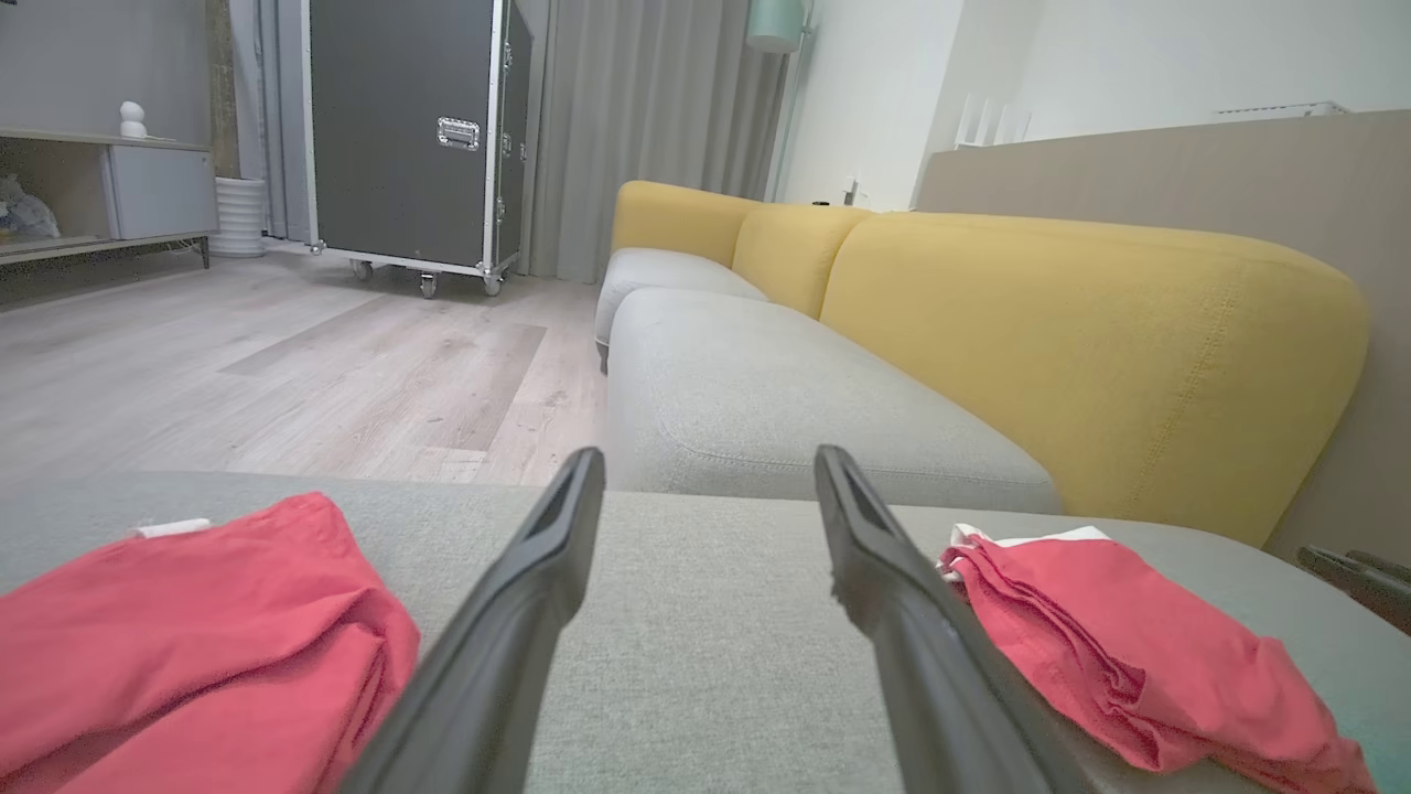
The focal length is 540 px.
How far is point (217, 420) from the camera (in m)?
1.081
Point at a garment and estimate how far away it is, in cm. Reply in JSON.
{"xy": [207, 657], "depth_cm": 16.5}
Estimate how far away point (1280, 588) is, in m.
0.459
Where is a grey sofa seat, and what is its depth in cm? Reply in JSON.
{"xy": [742, 387], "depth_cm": 72.1}
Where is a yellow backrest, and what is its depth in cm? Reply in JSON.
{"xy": [1149, 349], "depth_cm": 65.9}
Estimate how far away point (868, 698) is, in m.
0.244
